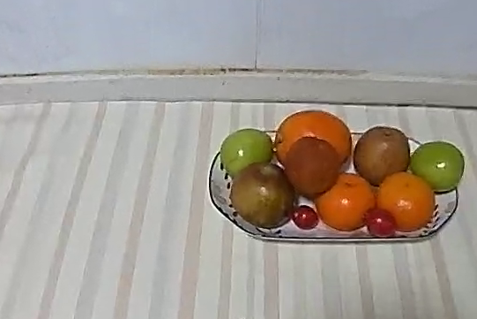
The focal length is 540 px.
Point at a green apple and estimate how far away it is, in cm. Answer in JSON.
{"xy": [246, 147], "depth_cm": 56.6}
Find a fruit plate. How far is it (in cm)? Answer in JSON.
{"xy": [447, 202], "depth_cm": 56.0}
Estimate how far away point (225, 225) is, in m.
0.566
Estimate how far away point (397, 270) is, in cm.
52.7
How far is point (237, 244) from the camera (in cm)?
55.0
